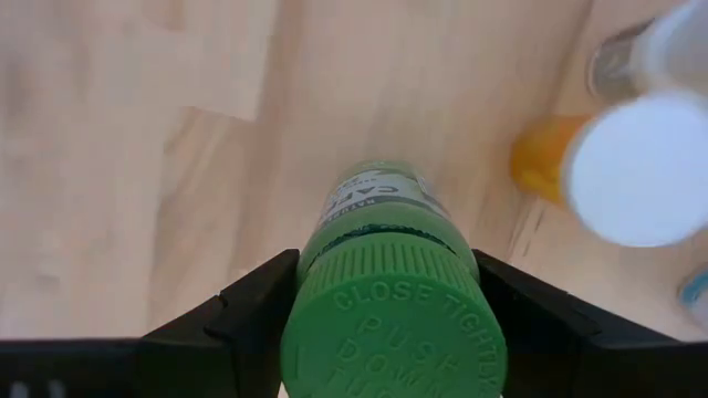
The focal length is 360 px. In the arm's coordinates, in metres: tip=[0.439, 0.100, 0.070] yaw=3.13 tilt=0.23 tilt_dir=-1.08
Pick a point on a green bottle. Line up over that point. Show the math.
Green bottle: pixel (392, 336)
Going straight down, the gripper lands at: (386, 262)
Gap right in the picture ~ 0.002 m
Gap up in the picture ~ 0.001 m
Picture right, in the arm's axes = (cos(yaw), sin(yaw)) = (cos(3.13), sin(3.13)) = (-1.000, 0.012)
Picture up, in the arm's axes = (-sin(yaw), cos(yaw)) = (-0.012, -1.000)
Move = gap right * picture right + gap up * picture up = 0.002 * (-1.000, 0.012) + 0.001 * (-0.012, -1.000) = (-0.002, -0.001) m
Target = tip + move = (0.439, 0.100) + (-0.002, -0.001) = (0.437, 0.099) m
Length of the move = sqrt((-0.002)**2 + (-0.001)**2) = 0.002 m
Lined up to begin with (within 0.02 m)? 0.002 < 0.02, so yes
